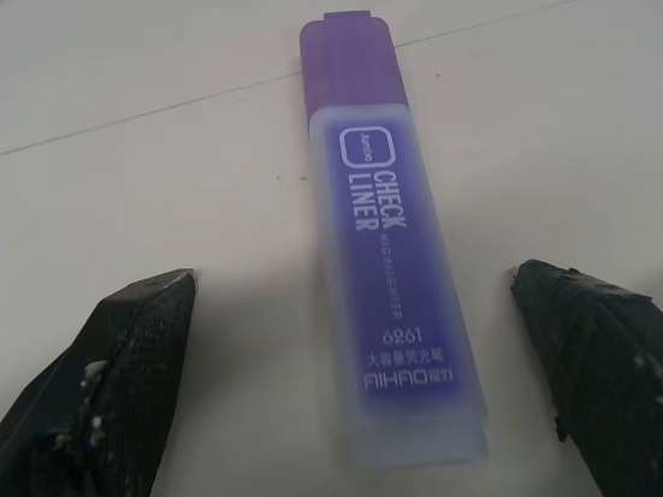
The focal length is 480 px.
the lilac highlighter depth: 3.4 inches
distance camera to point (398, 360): 3.3 inches
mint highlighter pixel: no mint highlighter in this image
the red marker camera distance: no red marker in this image
